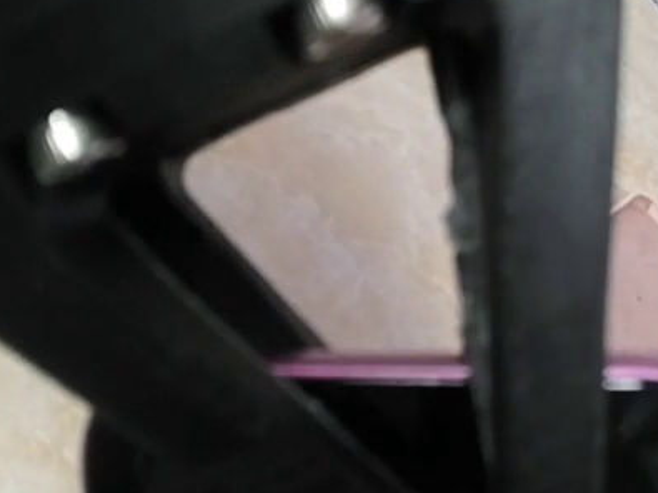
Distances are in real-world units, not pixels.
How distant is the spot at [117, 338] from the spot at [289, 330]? I get 3.9 cm.
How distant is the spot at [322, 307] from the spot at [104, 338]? I get 26.7 cm.
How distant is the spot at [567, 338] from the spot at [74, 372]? I get 4.0 cm.
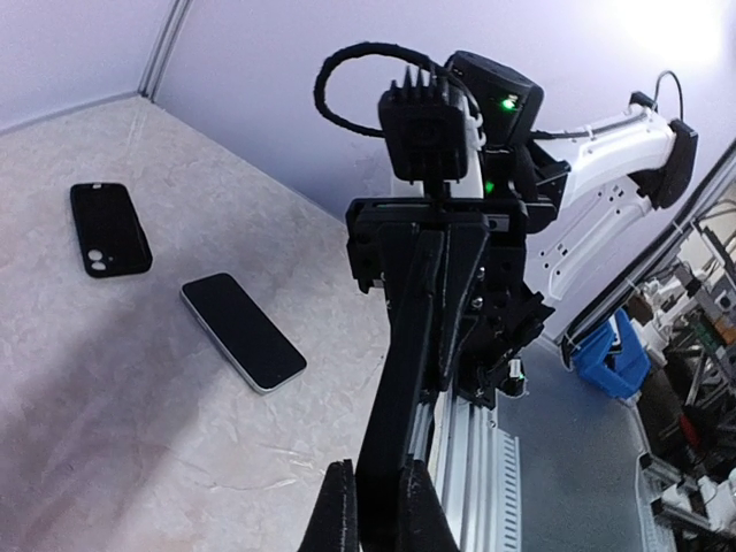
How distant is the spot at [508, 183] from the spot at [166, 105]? I get 75.3 cm.
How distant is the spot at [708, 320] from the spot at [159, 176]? I get 442.0 cm.
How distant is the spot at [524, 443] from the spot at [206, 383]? I get 42.3 cm.
